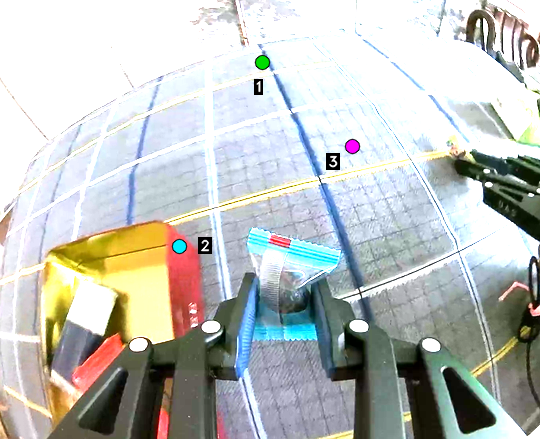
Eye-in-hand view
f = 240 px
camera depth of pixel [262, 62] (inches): 14
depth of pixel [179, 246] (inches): 7
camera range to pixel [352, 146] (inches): 9
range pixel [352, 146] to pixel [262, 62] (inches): 9
